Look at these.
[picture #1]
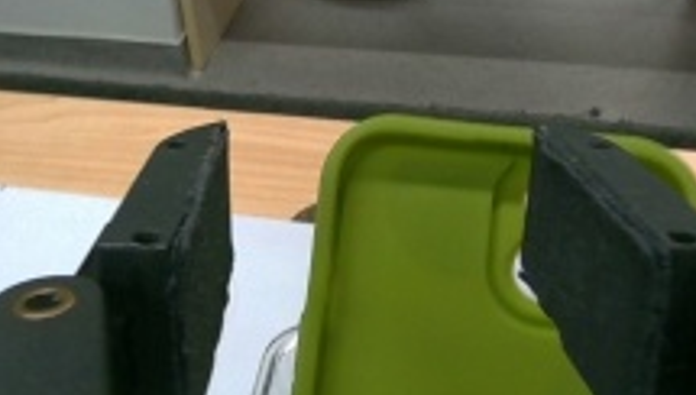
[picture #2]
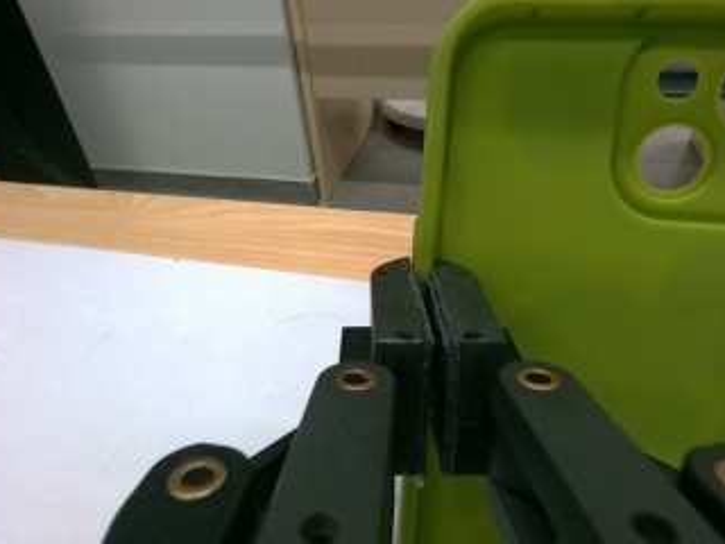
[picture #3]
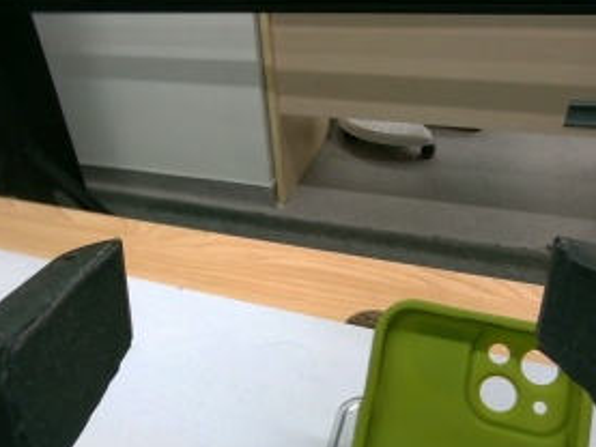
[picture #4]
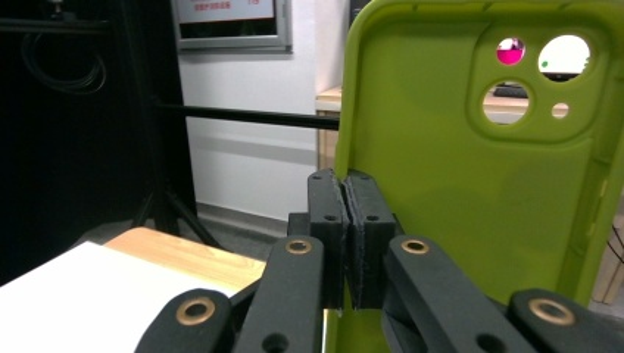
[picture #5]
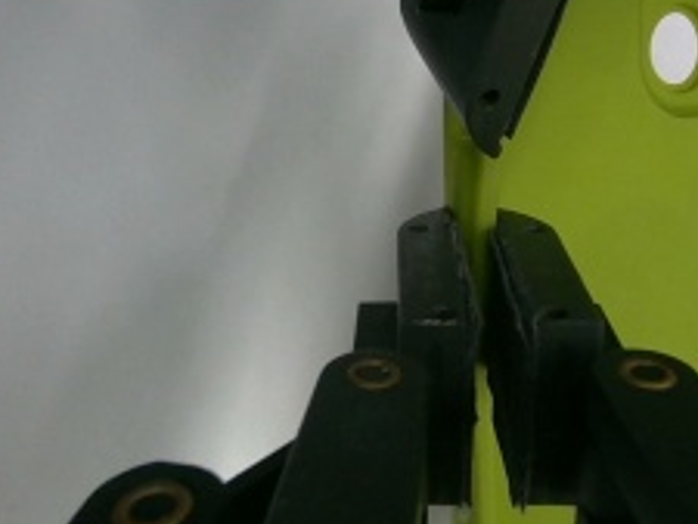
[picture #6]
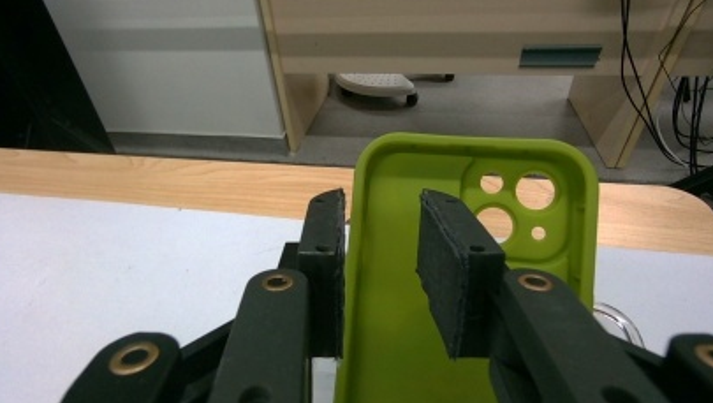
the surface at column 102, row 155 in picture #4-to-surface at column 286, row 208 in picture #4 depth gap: 305 mm
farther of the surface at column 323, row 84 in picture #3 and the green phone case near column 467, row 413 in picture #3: the surface at column 323, row 84 in picture #3
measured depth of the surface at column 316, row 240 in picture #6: 80 mm
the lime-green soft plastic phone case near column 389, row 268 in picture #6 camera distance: 117 mm
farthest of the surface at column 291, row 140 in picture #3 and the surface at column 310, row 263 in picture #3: the surface at column 291, row 140 in picture #3
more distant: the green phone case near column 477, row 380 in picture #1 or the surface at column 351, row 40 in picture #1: the surface at column 351, row 40 in picture #1
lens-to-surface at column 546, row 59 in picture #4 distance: 1302 mm
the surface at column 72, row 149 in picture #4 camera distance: 1277 mm
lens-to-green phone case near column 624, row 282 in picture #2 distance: 106 mm
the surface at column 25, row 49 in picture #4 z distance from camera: 1091 mm
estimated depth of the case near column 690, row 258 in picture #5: 109 mm
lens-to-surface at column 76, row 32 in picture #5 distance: 142 mm
